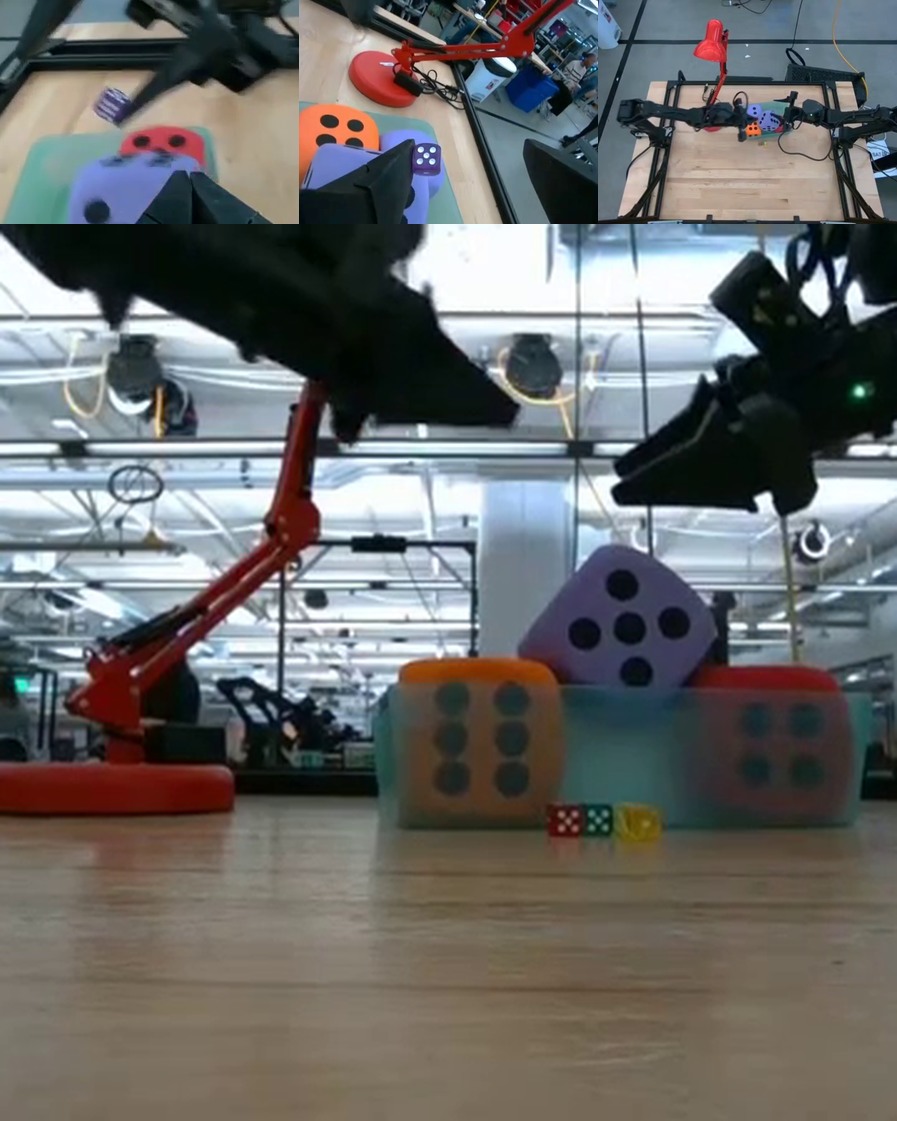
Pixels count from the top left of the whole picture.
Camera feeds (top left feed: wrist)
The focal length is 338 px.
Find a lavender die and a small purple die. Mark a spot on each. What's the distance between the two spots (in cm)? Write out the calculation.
Lavender die: pixel (107, 198), depth ≈ 19.4 cm
Small purple die: pixel (110, 104), depth ≈ 18.5 cm
Difference across the image ≈ 5.4 cm
Depth difference = 19.4 − 18.5 = 0.9 cm
Distance = √(difference across the image² + depth difference²) = √(5.4² + 0.9²) = 5.5 cm
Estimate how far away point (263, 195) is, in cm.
34.3
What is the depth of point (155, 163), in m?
0.199
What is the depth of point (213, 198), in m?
0.085
